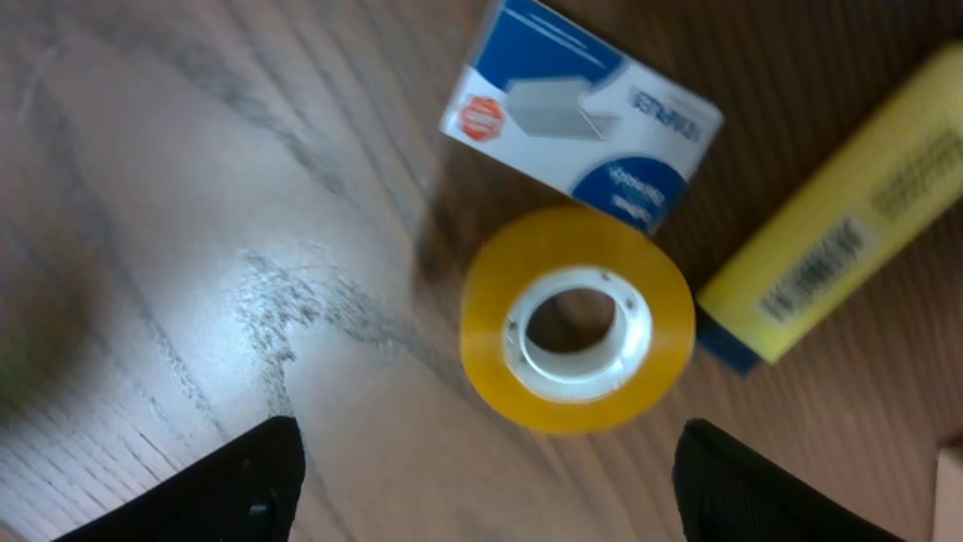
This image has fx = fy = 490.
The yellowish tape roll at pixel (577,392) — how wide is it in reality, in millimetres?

53 mm.

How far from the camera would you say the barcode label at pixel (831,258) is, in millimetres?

111 mm.

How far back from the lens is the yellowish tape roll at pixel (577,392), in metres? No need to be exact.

0.12 m.

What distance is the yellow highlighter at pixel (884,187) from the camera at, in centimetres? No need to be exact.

11 cm.

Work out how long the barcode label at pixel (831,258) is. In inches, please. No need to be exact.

1 in.

